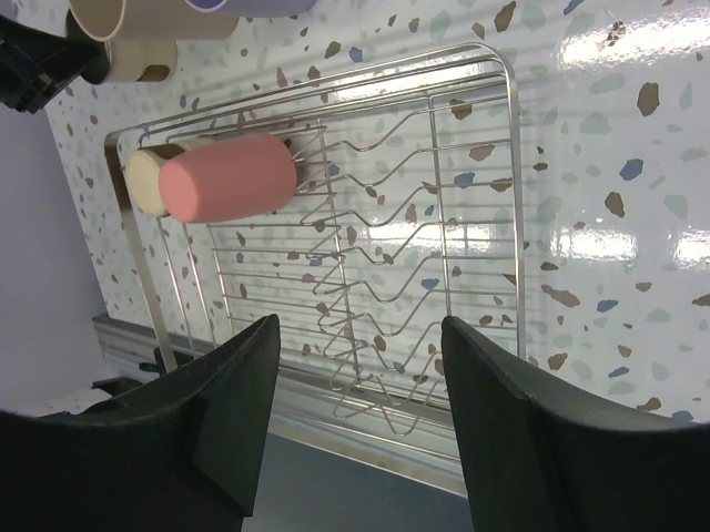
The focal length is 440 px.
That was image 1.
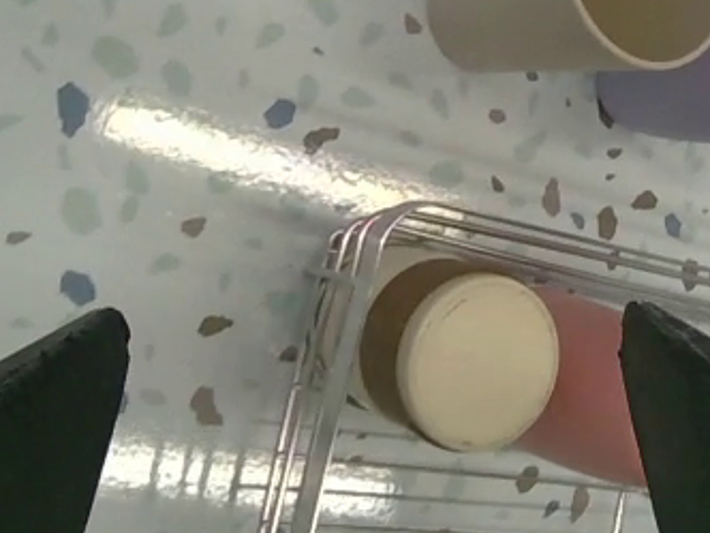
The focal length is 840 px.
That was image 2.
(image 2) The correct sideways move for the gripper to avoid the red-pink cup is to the left.
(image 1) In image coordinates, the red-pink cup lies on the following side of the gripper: left.
